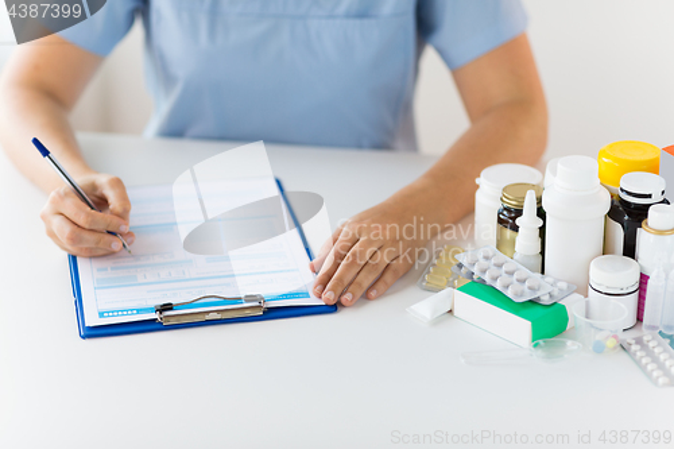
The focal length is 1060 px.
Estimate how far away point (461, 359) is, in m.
0.88
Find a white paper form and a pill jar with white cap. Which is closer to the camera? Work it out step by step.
White paper form: pixel (185, 268), depth ≈ 99.9 cm
Pill jar with white cap: pixel (574, 220), depth ≈ 88.6 cm
Depths: 88.6 < 99.9
Closer to the camera: pill jar with white cap
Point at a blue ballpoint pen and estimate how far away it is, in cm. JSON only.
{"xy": [72, 184], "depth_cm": 103.8}
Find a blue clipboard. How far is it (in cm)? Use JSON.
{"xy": [157, 325], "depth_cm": 92.3}
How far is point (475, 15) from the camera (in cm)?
121.6
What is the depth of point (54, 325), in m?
0.94
